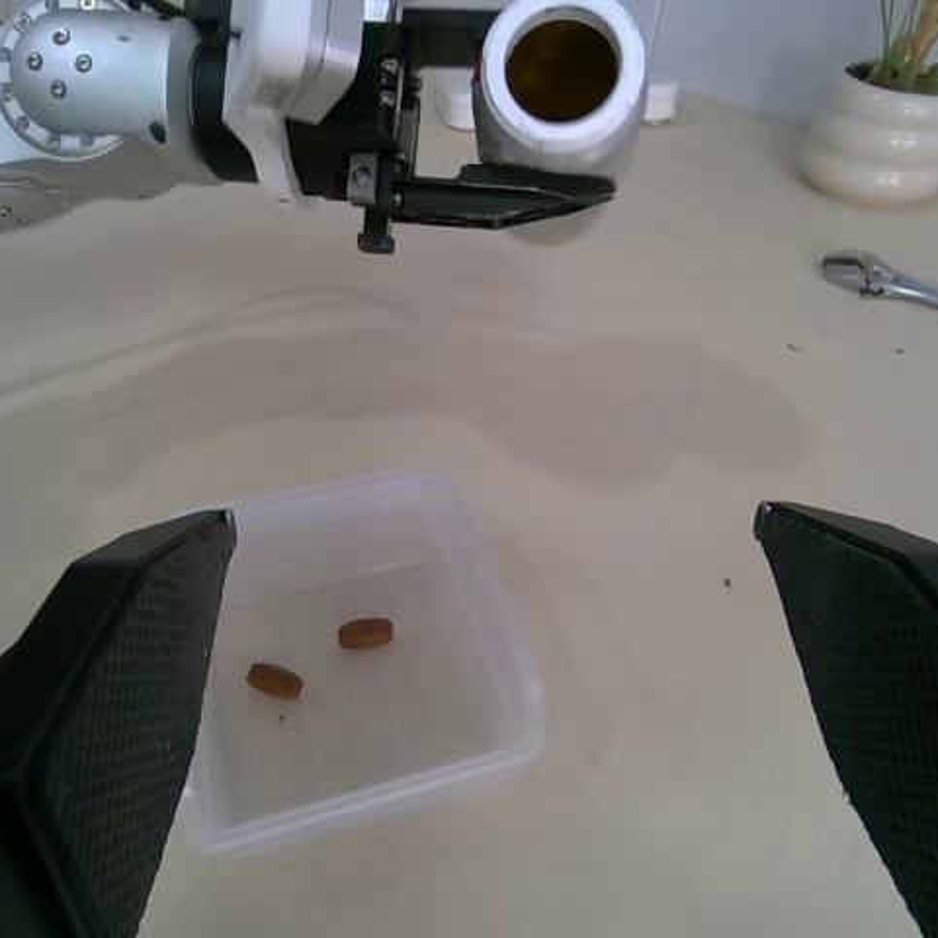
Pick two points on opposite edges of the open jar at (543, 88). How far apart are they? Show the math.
Real span ≈ 4.7 cm
Endpoints: (473, 88), (645, 88)
Apparent span = 645 - 473 = 172 px
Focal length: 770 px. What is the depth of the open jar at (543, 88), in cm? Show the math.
Depth = focal length × real span / apparent span = 770 × 4.7 / 172 = 21.0 cm
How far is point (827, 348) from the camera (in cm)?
40.1
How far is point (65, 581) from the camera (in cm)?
7.4
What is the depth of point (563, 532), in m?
0.296
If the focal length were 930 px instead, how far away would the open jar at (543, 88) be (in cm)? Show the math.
Depth = focal length × real span / apparent span = 930 × 4.7 / 172 = 25.4 cm
